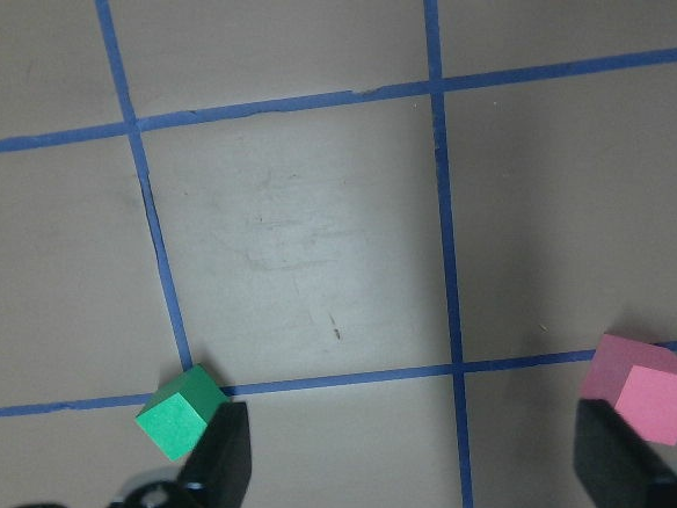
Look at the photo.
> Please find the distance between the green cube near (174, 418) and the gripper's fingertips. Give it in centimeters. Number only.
33.8
